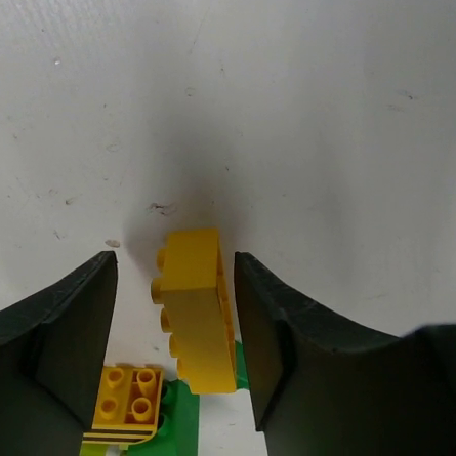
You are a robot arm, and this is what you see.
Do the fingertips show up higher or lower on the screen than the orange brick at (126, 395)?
Higher
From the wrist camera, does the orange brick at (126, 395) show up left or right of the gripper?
Left
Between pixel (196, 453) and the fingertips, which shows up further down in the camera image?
Pixel (196, 453)
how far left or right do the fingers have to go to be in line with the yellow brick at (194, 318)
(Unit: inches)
Right 0.3 inches
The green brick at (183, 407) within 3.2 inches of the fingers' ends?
No
